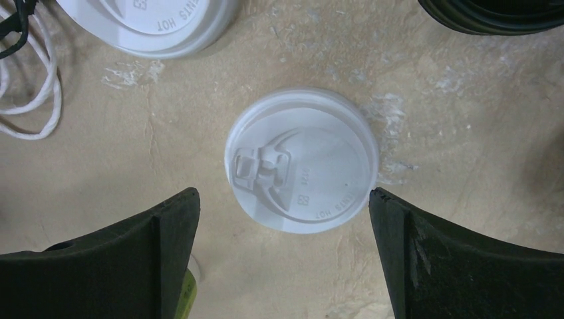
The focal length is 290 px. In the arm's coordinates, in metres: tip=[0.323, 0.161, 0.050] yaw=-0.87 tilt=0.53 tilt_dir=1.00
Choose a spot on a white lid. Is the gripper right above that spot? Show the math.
White lid: at (302, 146)
Where the gripper would land: (288, 182)
Offset right in the picture ≈ 0.007 m
Offset up in the picture ≈ 0.021 m
Picture right, in the arm's axes = (cos(yaw), sin(yaw)) = (cos(-0.87), sin(-0.87)) = (0.645, -0.764)
Picture up, in the arm's axes = (-sin(yaw), cos(yaw)) = (0.764, 0.645)
Move = offset right × picture right + offset up × picture up = 0.007 × (0.645, -0.764) + 0.021 × (0.764, 0.645) = (0.021, 0.008) m
Goal = tip + move = (0.323, 0.161) + (0.021, 0.008) = (0.344, 0.169) m
Length of the move = √(0.021² + 0.008²) = 0.022 m
Lined up (within 0.02 m)? 0.022 ≥ 0.02, so no
